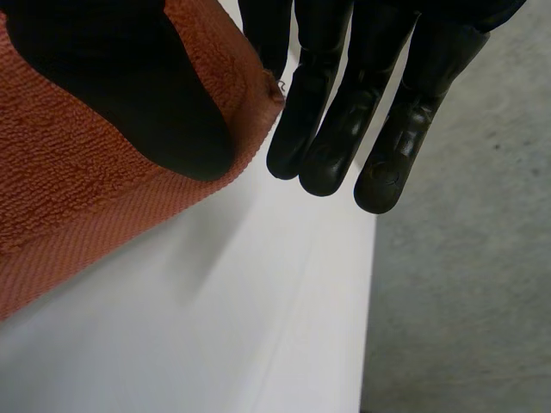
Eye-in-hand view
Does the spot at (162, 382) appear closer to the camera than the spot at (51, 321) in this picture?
no

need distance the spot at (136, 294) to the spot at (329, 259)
9.1 inches

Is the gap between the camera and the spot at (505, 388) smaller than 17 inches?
no

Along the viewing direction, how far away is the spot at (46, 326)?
5.0 inches

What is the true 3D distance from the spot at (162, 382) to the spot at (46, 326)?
2.3 inches

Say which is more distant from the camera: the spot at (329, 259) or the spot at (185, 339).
the spot at (329, 259)

